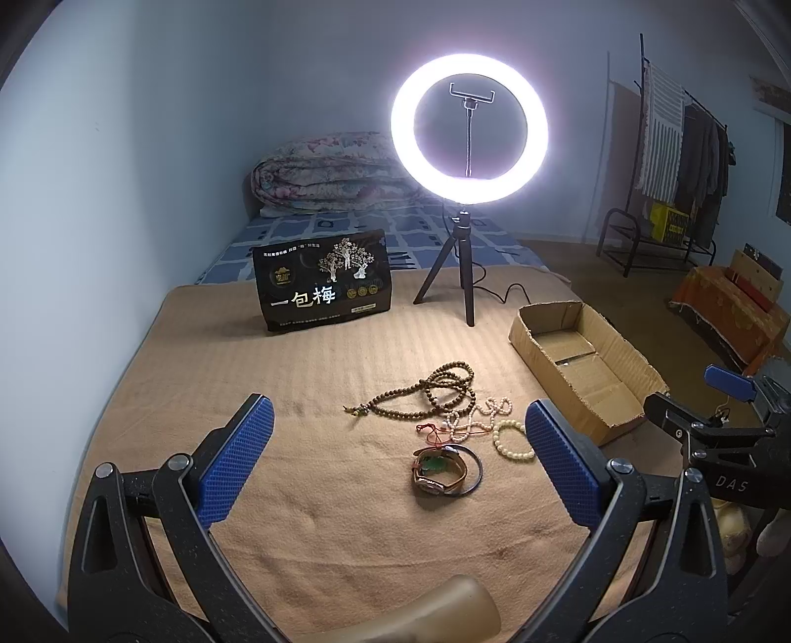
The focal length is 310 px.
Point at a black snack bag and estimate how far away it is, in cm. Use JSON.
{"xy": [328, 280], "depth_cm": 51.7}
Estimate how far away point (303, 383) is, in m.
0.420
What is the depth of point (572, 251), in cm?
185.4
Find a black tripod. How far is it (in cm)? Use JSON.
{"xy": [460, 235], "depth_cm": 52.7}
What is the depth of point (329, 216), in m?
1.149
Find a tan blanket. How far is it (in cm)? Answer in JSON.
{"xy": [328, 534], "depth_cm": 24.3}
